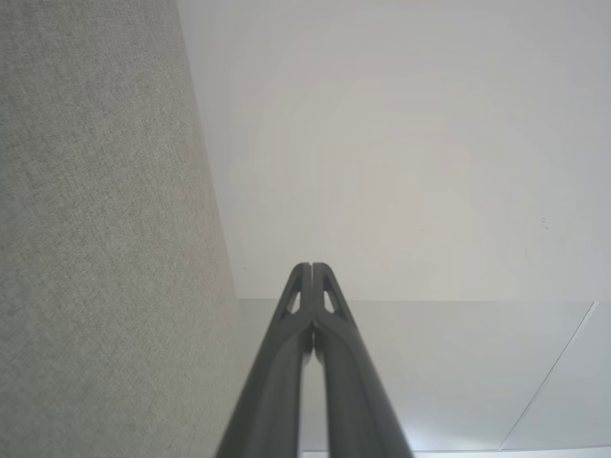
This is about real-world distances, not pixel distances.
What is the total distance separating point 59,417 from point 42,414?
0.038ft

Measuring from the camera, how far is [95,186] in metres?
0.18

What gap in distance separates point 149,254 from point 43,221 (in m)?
0.09

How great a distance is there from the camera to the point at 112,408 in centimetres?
19.8

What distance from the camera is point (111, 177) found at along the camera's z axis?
19.5 centimetres

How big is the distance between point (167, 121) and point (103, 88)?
0.251ft

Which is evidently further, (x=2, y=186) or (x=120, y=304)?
(x=120, y=304)

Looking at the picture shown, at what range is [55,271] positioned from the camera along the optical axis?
0.509 ft

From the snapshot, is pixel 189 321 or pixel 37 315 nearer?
pixel 37 315

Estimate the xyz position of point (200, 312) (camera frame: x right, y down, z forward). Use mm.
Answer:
(-107, 86, 330)

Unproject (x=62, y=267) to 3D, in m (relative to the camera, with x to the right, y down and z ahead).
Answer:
(-0.121, 0.019, 0.159)

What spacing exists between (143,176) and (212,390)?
26.5 cm

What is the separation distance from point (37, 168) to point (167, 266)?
0.427 ft

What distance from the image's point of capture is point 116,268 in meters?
0.20

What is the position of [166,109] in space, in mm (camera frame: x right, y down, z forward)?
(-117, -101, 266)

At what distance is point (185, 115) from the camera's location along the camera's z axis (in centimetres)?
31.0

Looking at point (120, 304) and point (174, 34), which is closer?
point (120, 304)

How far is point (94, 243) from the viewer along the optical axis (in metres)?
0.18

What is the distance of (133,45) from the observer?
21.8cm

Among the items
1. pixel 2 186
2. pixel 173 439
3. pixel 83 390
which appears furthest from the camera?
pixel 173 439

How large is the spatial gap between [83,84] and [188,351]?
9.25 inches

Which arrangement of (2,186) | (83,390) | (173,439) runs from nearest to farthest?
(2,186)
(83,390)
(173,439)

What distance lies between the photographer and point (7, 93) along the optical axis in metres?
0.13
